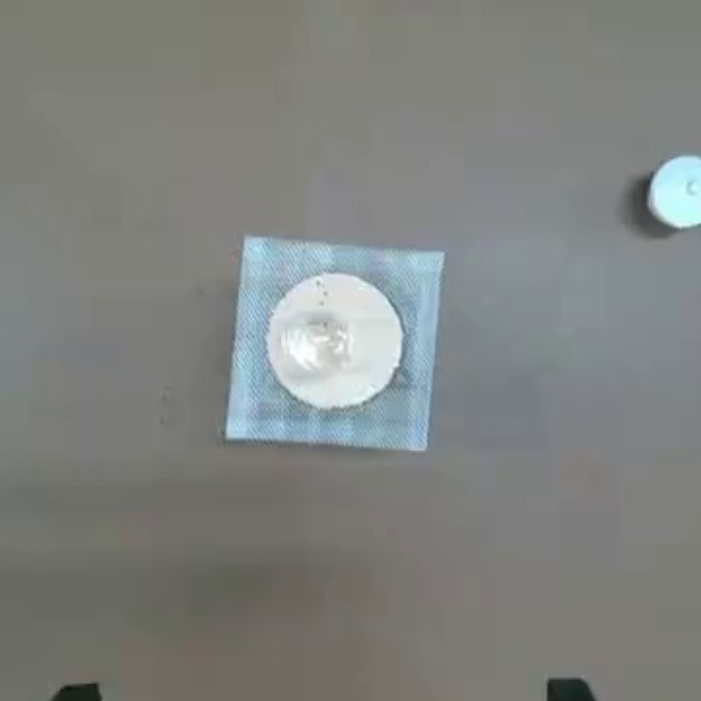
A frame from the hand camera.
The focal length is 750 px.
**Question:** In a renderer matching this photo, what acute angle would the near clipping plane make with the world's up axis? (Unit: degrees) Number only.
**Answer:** 87

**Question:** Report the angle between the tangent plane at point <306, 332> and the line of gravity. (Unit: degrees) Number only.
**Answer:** 79

